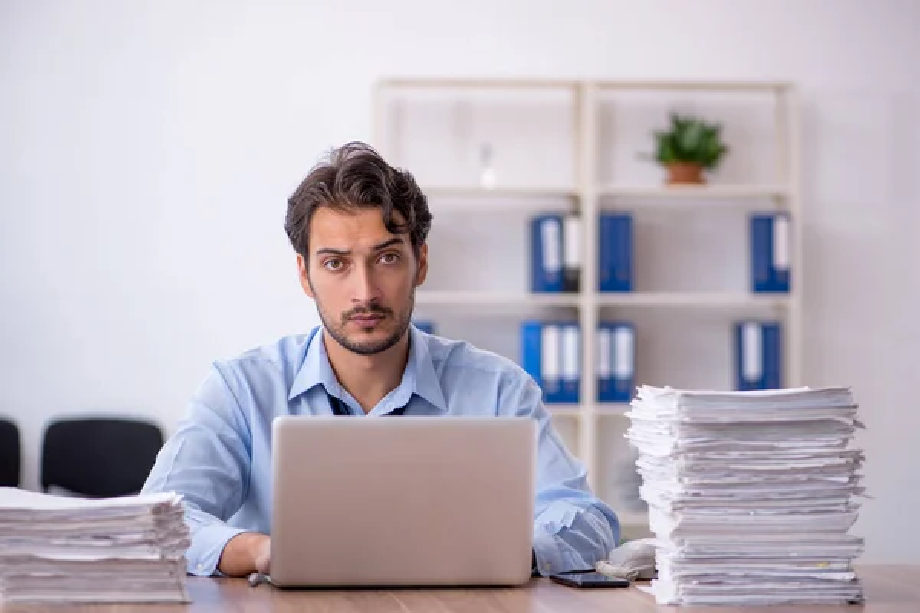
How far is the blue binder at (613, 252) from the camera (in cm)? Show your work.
Edges: (616, 212), (616, 291)
Actual size: about 29.5 cm
Size in the image = 291 - 212 = 79 px
Focal length: about 1310 px
Distance = focal length * actual size / size in the image = 1310 * 29.5 / 79 = 489.2 cm
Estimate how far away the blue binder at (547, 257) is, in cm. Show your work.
Edges: (546, 213), (547, 292)
Actual size: about 29.2 cm
Size in the image = sqrt((547 - 546)^2 + (292 - 213)^2) = 79 px
Distance = focal length * actual size / size in the image = 1310 * 29.2 / 79 = 484.2 cm
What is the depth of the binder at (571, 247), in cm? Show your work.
Edges: (572, 213), (572, 291)
Actual size: about 29.3 cm
Size in the image = 291 - 213 = 78 px
Distance = focal length * actual size / size in the image = 1310 * 29.3 / 78 = 492.1 cm
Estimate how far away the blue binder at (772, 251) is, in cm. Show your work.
Edges: (769, 213), (769, 292)
Actual size: about 29.6 cm
Size in the image = 292 - 213 = 79 px
Distance = focal length * actual size / size in the image = 1310 * 29.6 / 79 = 490.8 cm
